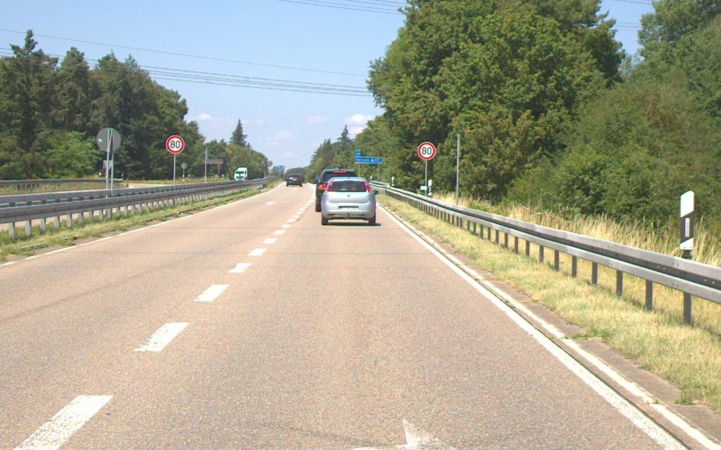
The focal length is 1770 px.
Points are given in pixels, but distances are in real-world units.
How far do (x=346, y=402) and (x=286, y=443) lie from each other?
182 cm

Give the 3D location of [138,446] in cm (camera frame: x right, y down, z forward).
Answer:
(-125, 124, 997)

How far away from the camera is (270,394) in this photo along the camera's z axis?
12395mm

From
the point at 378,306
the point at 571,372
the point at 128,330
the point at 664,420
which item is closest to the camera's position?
the point at 664,420

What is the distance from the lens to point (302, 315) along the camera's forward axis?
19207 mm

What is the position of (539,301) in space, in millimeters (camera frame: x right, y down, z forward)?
(2163, 922, 21310)

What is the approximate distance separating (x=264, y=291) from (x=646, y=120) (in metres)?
27.6

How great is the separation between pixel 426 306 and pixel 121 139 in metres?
34.9

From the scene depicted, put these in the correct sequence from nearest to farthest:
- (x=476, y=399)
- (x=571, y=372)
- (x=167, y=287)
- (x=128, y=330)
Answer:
1. (x=476, y=399)
2. (x=571, y=372)
3. (x=128, y=330)
4. (x=167, y=287)

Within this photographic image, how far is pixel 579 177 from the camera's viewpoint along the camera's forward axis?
45806mm

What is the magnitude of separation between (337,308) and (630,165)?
86.3 ft

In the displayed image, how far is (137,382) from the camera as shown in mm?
13218

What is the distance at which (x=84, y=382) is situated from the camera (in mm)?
13034

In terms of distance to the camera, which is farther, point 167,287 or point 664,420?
point 167,287

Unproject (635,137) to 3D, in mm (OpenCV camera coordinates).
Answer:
(7494, -2363, 48006)

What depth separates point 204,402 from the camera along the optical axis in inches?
470

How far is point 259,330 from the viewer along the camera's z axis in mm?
17411

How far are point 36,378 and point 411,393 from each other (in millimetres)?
2860

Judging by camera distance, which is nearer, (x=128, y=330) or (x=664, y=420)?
(x=664, y=420)

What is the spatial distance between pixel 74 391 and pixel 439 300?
971cm

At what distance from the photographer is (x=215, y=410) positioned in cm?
1152

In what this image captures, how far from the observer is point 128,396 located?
12232 mm

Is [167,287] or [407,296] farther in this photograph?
[167,287]
